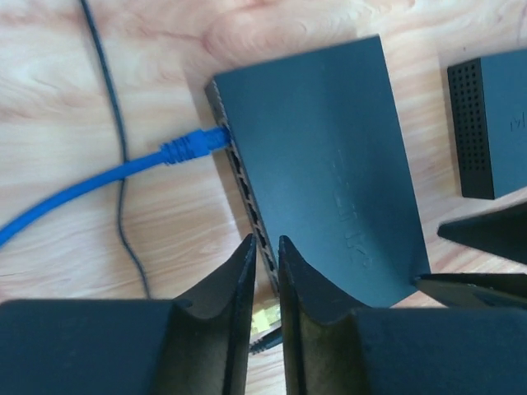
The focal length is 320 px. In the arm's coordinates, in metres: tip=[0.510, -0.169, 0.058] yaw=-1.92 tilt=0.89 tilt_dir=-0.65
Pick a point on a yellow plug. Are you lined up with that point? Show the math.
Yellow plug: at (265, 317)
Where the gripper would land if lowered straight down: (243, 233)
Error right in the image ≈ 0.009 m
Error up in the image ≈ -0.046 m
Image right, in the arm's axes = (cos(yaw), sin(yaw)) = (cos(-1.92), sin(-1.92)) = (-0.342, -0.940)
Image up, in the arm's axes = (-sin(yaw), cos(yaw)) = (0.940, -0.342)
Move = error right × image right + error up × image up = 0.009 × (-0.342, -0.940) + (-0.046) × (0.940, -0.342) = (-0.046, 0.007) m
New position = tip + move = (0.510, -0.169) + (-0.046, 0.007) = (0.464, -0.162) m
Length of the move = √((-0.046)² + 0.007²) = 0.047 m
Lined up (within 0.02 m)? 0.047 ≥ 0.02, so no
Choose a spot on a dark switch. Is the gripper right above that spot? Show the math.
Dark switch: at (329, 164)
Where the gripper would land if lowered straight down: (243, 233)
Error right in the image ≈ 0.041 m
Error up in the image ≈ 0.038 m
Image right, in the arm's axes = (cos(yaw), sin(yaw)) = (cos(-1.92), sin(-1.92)) = (-0.342, -0.940)
Image up, in the arm's axes = (-sin(yaw), cos(yaw)) = (0.940, -0.342)
Move = error right × image right + error up × image up = 0.041 × (-0.342, -0.940) + 0.038 × (0.940, -0.342) = (0.022, -0.052) m
New position = tip + move = (0.510, -0.169) + (0.022, -0.052) = (0.532, -0.221) m
Length of the move = √(0.022² + (-0.052)²) = 0.056 m
Lined up (within 0.02 m)? 0.056 ≥ 0.02, so no
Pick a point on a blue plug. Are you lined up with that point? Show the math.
Blue plug: at (193, 146)
Where the gripper would land if lowered straight down: (243, 233)
Error right in the image ≈ -0.030 m
Error up in the image ≈ 0.045 m
Image right, in the arm's axes = (cos(yaw), sin(yaw)) = (cos(-1.92), sin(-1.92)) = (-0.342, -0.940)
Image up, in the arm's axes = (-sin(yaw), cos(yaw)) = (0.940, -0.342)
Move = error right × image right + error up × image up = -0.030 × (-0.342, -0.940) + 0.045 × (0.940, -0.342) = (0.053, 0.013) m
New position = tip + move = (0.510, -0.169) + (0.053, 0.013) = (0.563, -0.156) m
Length of the move = √(0.053² + 0.013²) = 0.055 m
Lined up (within 0.02 m)? 0.055 ≥ 0.02, so no
